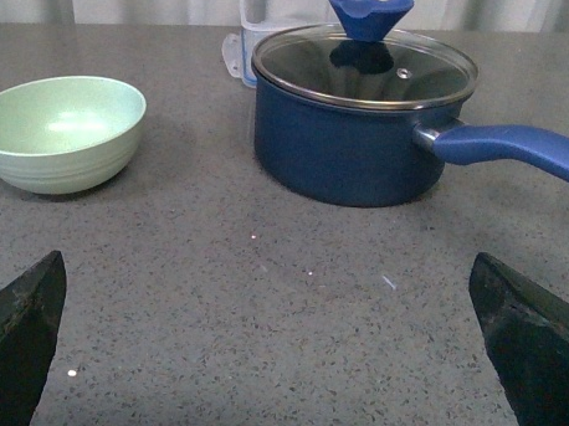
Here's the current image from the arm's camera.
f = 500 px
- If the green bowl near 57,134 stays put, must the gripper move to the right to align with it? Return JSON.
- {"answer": false}
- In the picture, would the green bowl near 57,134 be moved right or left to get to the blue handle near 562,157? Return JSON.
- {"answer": "right"}
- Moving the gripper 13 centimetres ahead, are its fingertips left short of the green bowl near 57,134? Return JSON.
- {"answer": true}
